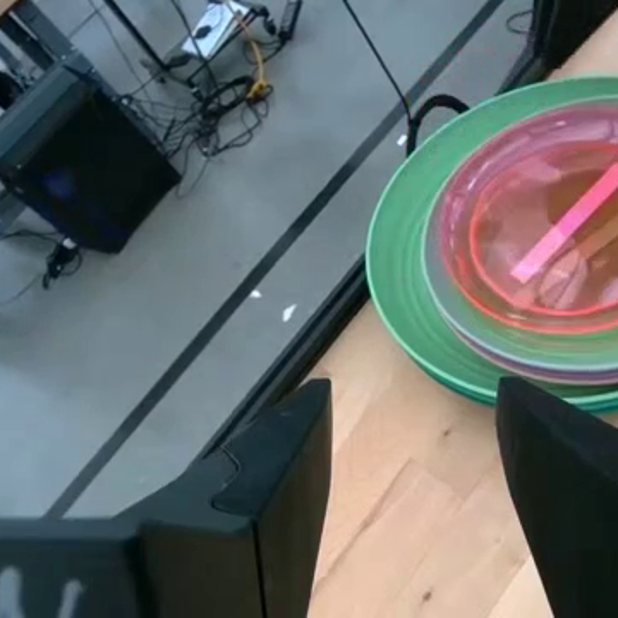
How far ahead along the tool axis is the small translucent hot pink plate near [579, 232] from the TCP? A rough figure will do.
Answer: 24 cm
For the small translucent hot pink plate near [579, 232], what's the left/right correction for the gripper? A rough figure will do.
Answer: 12 cm to the right
